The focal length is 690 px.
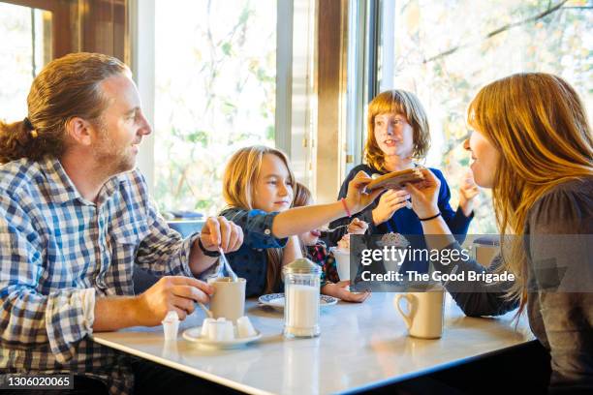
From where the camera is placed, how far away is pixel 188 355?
48.1 inches

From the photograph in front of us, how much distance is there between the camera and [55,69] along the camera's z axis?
1672mm

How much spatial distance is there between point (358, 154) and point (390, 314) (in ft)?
5.30

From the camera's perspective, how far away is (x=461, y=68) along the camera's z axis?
2.81 meters

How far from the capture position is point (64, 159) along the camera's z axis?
1.68m

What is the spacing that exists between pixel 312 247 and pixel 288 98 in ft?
4.65

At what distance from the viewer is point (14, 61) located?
3.14 m

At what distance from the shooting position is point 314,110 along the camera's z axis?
321 cm

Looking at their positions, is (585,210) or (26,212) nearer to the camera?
(585,210)

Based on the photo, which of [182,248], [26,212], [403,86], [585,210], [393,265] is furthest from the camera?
[403,86]

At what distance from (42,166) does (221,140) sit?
78.8 inches

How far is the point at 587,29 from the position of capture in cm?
240

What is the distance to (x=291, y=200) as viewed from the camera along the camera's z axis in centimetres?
211

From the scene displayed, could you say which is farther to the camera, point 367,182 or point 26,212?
point 367,182

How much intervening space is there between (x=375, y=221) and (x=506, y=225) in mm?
856

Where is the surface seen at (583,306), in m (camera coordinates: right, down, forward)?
(0.50, 0.19, 1.20)

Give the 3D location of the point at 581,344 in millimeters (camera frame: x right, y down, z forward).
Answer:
(490, 252, 1179)

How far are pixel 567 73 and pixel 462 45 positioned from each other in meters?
0.48

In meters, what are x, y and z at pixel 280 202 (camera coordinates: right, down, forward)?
(-0.05, 0.02, 2.05)

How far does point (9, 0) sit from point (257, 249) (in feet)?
6.33

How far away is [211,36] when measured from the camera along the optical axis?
3.54m

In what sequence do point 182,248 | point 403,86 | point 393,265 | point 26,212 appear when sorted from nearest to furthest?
1. point 26,212
2. point 182,248
3. point 393,265
4. point 403,86

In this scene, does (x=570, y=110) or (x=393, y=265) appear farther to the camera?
(x=393, y=265)
